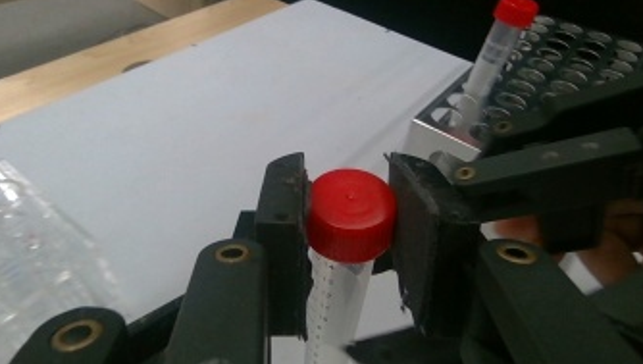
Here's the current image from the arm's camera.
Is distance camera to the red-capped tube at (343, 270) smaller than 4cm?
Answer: No.
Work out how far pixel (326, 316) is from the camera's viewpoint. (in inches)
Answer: Looks like 4.8in.
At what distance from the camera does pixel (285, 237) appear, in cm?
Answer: Roughly 7.7cm from the viewpoint.
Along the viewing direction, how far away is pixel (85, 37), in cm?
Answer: Maybe 179.9cm.
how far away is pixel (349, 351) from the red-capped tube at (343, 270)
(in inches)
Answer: I'd say 0.9in.
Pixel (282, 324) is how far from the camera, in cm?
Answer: Close to 8.2cm.
